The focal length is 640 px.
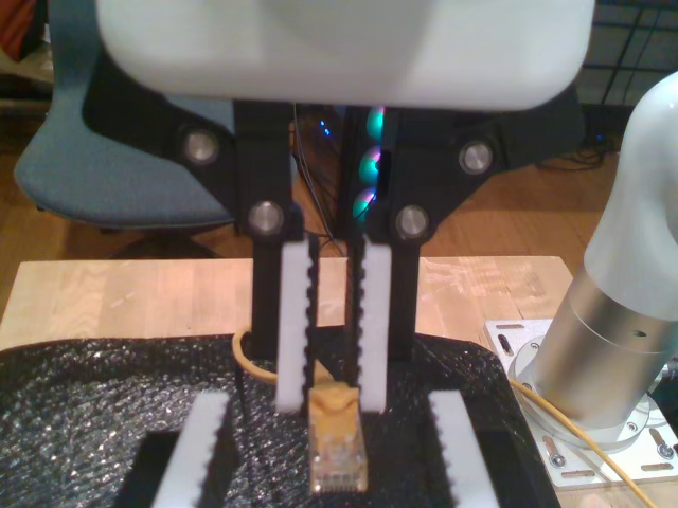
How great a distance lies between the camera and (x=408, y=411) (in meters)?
0.48

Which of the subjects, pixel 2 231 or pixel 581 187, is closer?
pixel 2 231

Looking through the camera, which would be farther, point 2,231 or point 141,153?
point 2,231

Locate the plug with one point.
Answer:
[338, 466]

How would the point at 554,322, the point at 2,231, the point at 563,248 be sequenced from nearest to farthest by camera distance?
the point at 554,322 → the point at 2,231 → the point at 563,248

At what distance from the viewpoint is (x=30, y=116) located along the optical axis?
2268 mm

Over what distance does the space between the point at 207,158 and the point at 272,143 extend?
0.046 ft

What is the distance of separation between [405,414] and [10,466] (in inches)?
10.37

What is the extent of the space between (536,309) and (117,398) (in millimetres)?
437

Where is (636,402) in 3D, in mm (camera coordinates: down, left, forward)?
(122, -250, 552)

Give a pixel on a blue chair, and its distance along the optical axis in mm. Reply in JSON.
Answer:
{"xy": [118, 160], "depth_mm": 1262}

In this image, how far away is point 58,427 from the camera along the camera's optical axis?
42.9cm

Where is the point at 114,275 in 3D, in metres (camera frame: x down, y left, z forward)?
(0.017, 0.231, 0.665)

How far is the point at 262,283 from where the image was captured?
5.77 inches

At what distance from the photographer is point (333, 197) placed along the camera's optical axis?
1.91m

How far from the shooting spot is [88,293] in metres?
0.64

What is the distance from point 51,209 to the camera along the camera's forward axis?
3.807 feet

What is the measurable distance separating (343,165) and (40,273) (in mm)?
1183

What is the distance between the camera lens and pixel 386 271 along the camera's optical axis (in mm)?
144
